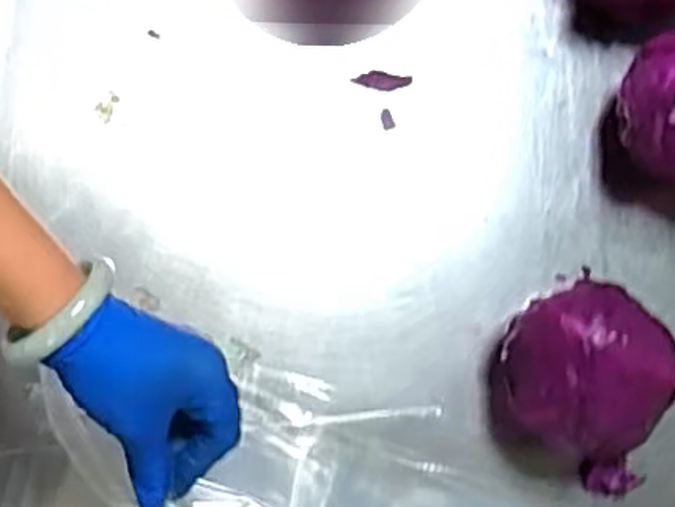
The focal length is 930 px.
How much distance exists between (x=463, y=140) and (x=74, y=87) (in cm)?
29.0

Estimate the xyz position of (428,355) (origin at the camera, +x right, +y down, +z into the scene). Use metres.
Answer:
(0.064, 0.071, 0.669)

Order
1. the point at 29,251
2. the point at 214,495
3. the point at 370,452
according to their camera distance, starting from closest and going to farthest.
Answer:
the point at 29,251 < the point at 214,495 < the point at 370,452

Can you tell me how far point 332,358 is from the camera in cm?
66.5

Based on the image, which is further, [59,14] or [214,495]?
[59,14]

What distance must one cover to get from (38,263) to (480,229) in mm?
351

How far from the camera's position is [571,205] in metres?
0.704

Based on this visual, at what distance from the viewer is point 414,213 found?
2.270ft

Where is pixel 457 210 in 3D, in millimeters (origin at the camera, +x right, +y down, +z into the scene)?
(87, -32, 692)

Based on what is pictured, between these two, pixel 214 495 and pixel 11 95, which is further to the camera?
pixel 11 95

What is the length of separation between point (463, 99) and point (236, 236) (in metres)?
0.198

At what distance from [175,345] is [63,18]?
32.0 centimetres

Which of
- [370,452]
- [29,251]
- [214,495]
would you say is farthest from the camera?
[370,452]

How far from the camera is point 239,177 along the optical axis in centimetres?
68.7

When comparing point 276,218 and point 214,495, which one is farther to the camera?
point 276,218

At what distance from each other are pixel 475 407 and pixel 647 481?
13.0cm

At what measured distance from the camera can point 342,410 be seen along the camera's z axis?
656 mm

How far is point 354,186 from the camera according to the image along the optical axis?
693mm

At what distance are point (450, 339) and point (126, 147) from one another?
0.272 metres

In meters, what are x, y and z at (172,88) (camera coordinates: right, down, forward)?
(-0.123, -0.122, 0.681)

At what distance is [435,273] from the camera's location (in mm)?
682

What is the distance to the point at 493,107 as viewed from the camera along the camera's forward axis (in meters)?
0.703

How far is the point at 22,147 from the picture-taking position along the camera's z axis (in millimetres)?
659
